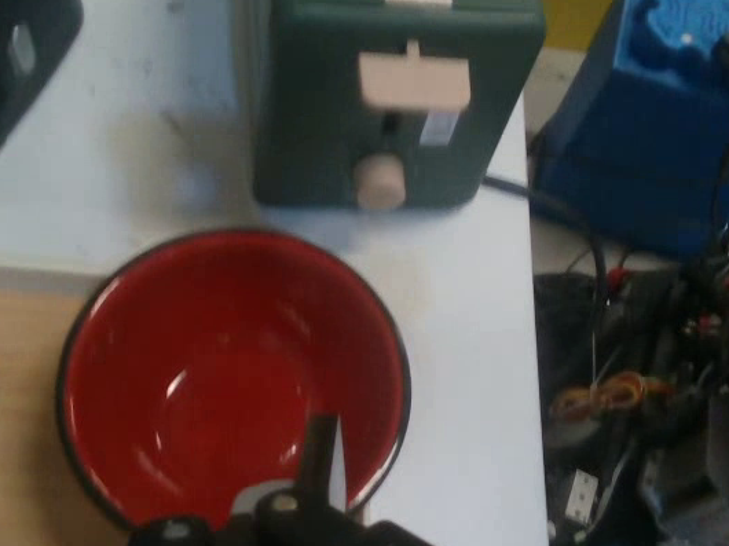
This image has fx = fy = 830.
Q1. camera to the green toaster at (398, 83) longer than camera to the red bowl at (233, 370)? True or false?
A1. false

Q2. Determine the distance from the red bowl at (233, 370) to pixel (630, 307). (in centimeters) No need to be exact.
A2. approximately 51cm

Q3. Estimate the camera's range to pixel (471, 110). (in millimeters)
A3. approximately 423mm

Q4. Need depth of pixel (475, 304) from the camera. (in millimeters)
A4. approximately 489mm

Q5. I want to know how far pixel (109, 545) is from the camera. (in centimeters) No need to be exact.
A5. approximately 39cm

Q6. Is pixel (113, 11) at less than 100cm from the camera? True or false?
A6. true

